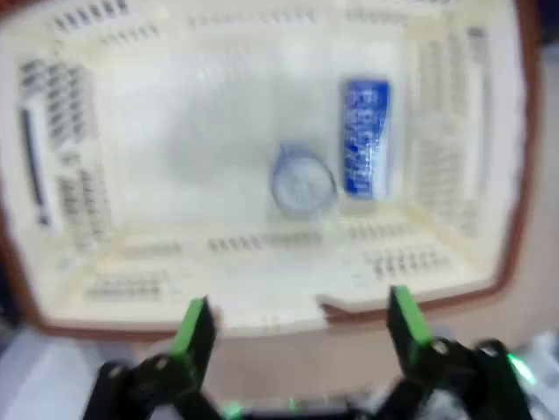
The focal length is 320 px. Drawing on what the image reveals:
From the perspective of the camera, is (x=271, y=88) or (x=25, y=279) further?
(x=271, y=88)

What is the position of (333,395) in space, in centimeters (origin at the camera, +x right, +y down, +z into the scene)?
(9.9, 34.0, 51.1)

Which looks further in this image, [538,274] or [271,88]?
[538,274]

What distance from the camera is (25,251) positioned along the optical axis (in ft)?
0.60

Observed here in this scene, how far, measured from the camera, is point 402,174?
379 mm

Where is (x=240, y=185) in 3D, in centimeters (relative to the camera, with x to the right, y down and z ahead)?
(-4.6, -2.9, 37.6)

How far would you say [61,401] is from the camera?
109.4cm

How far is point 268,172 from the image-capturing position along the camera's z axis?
372 mm

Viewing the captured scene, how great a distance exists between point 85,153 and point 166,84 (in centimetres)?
12.0

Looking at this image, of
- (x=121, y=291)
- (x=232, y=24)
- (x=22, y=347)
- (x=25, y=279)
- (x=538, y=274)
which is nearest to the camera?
(x=25, y=279)

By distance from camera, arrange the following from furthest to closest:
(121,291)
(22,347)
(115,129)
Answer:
(22,347)
(115,129)
(121,291)

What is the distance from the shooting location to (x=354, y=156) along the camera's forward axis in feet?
1.09

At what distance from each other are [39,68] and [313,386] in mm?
588

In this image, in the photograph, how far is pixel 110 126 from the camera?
0.34 meters

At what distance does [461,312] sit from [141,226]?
0.53 metres

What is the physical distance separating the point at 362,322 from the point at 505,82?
0.20 metres

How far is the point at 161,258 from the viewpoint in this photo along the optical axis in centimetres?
31.6

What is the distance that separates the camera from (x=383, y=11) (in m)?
0.25

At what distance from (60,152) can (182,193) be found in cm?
16.0

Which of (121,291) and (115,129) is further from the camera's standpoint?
(115,129)

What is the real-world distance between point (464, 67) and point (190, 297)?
305mm

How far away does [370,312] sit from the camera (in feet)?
0.67

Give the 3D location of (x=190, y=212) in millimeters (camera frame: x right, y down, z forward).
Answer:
(-109, 3, 381)
